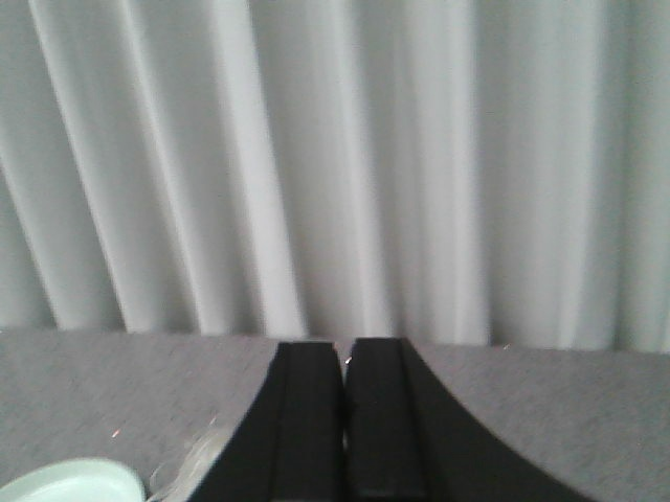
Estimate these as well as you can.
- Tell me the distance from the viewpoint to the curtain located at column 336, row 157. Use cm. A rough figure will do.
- 69 centimetres
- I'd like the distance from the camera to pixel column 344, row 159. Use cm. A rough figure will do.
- 68 centimetres
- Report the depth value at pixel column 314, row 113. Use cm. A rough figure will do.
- 67 centimetres
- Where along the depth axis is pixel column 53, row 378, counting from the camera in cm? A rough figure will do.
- 75 centimetres
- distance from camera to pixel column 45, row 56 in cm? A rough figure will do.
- 72 centimetres
